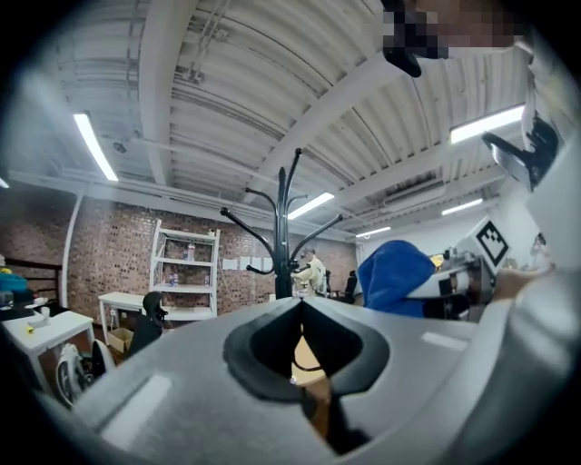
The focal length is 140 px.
Query: Find a rack. Give the pixel, then the depth in meters. If something is missing from the image, reply "not visible".
Result: (280, 236), 0.42 meters
Query: How far is the point at (405, 290) from where the picture was taken (meters)? Reply in plain English.
Result: Somewhere near 0.12 meters.
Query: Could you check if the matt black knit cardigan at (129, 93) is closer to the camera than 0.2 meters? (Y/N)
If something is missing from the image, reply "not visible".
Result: not visible
